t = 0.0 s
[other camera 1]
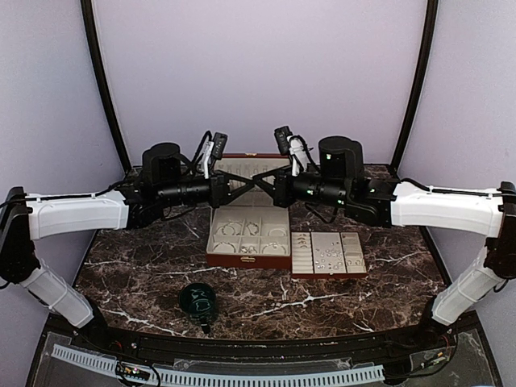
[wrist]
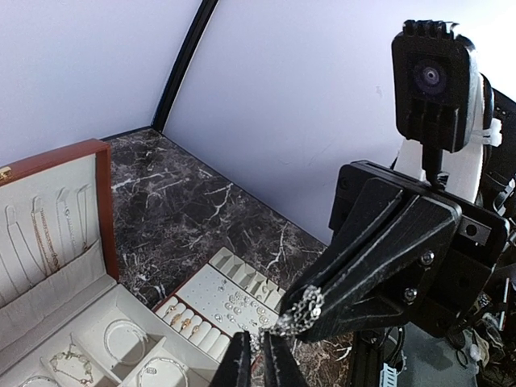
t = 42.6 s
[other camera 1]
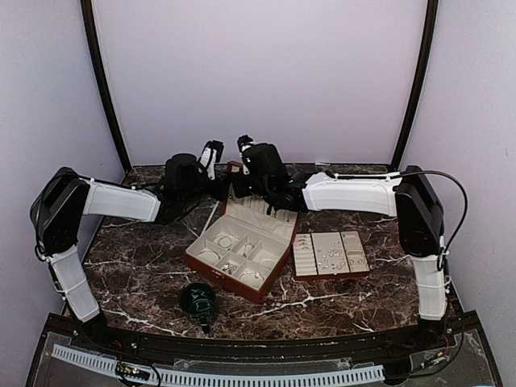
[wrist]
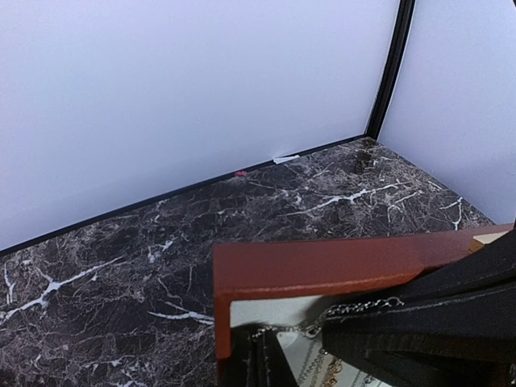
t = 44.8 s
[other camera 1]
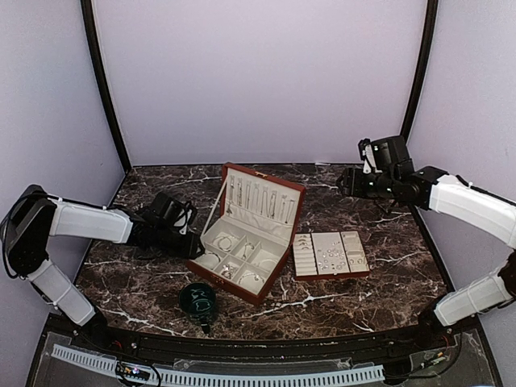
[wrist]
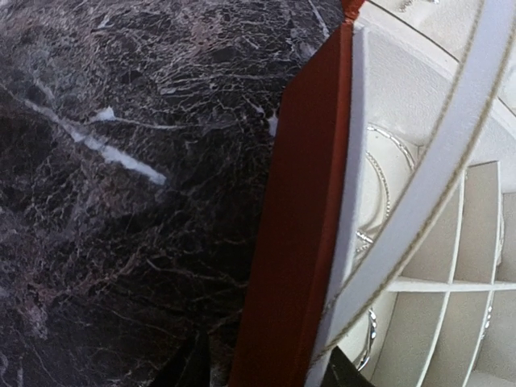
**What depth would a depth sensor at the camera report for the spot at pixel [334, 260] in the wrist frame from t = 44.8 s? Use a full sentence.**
As far as I can tell, the spot at pixel [334, 260] in the wrist frame from t = 44.8 s is 2.6 inches from the camera.

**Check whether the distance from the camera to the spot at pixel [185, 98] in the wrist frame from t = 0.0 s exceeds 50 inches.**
no

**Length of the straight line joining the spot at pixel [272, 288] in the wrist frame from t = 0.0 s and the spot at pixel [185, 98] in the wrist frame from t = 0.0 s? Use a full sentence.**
The straight-line distance between the spot at pixel [272, 288] in the wrist frame from t = 0.0 s and the spot at pixel [185, 98] in the wrist frame from t = 0.0 s is 23.6 inches.

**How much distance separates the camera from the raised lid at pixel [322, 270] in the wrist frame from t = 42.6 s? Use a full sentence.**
As far as I can tell, the raised lid at pixel [322, 270] in the wrist frame from t = 42.6 s is 3.1 inches from the camera.

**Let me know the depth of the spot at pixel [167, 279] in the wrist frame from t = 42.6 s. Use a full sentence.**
Relative to the camera, the spot at pixel [167, 279] in the wrist frame from t = 42.6 s sits at a depth of 12.0 inches.

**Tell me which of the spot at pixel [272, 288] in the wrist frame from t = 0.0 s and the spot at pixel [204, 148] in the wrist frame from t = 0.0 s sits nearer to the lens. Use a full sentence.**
In the comparison between the spot at pixel [272, 288] in the wrist frame from t = 0.0 s and the spot at pixel [204, 148] in the wrist frame from t = 0.0 s, the closer to the camera is the spot at pixel [272, 288] in the wrist frame from t = 0.0 s.

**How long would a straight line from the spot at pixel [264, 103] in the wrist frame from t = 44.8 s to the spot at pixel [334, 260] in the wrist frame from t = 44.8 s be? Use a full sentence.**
The distance from the spot at pixel [264, 103] in the wrist frame from t = 44.8 s to the spot at pixel [334, 260] in the wrist frame from t = 44.8 s is 3.5 inches.

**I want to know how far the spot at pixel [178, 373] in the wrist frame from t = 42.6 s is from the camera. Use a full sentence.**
The camera sees the spot at pixel [178, 373] in the wrist frame from t = 42.6 s at a depth of 8.7 inches.

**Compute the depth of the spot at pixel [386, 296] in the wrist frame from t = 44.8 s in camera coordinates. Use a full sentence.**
The distance between the lens and the spot at pixel [386, 296] in the wrist frame from t = 44.8 s is 5.3 inches.

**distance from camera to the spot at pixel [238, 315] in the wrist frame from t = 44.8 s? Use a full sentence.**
The spot at pixel [238, 315] in the wrist frame from t = 44.8 s sits 4.5 inches from the camera.

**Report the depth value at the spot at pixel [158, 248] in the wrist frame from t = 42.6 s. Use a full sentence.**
In camera coordinates, the spot at pixel [158, 248] in the wrist frame from t = 42.6 s has a depth of 13.3 inches.

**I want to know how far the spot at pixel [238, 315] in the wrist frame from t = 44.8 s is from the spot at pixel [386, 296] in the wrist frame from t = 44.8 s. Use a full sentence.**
As the crow flies, the spot at pixel [238, 315] in the wrist frame from t = 44.8 s to the spot at pixel [386, 296] in the wrist frame from t = 44.8 s is 3.3 inches.

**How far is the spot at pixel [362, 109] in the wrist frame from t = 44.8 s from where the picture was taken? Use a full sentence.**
As far as I can tell, the spot at pixel [362, 109] in the wrist frame from t = 44.8 s is 2.7 inches from the camera.

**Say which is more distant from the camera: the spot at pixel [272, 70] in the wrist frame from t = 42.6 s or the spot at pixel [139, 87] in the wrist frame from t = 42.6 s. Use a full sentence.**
Comparing the spot at pixel [139, 87] in the wrist frame from t = 42.6 s and the spot at pixel [272, 70] in the wrist frame from t = 42.6 s, the more distant object is the spot at pixel [272, 70] in the wrist frame from t = 42.6 s.

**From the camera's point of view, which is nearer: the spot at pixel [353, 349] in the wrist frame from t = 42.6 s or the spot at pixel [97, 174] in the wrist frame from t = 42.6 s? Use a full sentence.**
In the comparison between the spot at pixel [353, 349] in the wrist frame from t = 42.6 s and the spot at pixel [97, 174] in the wrist frame from t = 42.6 s, the closer to the camera is the spot at pixel [353, 349] in the wrist frame from t = 42.6 s.

